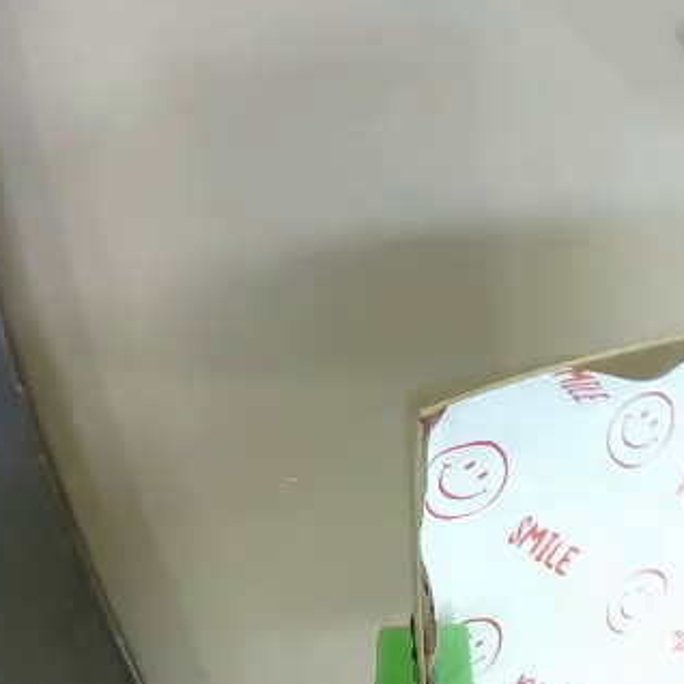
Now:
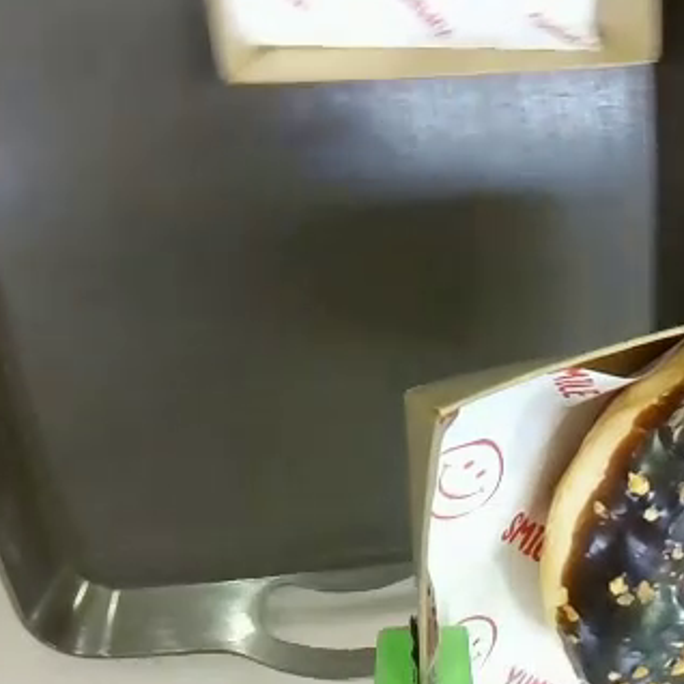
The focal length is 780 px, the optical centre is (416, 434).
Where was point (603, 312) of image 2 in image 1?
[19, 546]
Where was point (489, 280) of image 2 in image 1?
out of view
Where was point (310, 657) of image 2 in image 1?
out of view
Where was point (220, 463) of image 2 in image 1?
out of view
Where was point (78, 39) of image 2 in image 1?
out of view
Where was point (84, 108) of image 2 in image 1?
out of view
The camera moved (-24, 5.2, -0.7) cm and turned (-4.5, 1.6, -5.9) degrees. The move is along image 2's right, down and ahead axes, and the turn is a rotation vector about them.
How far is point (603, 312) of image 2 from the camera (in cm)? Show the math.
In image 1: (19, 546)
Lens distortion: too large to triangulate
Depth by eye ~ 28.8 cm
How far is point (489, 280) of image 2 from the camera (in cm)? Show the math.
In image 1: out of view, so can't triangulate
Depth by eye ~ 27.8 cm
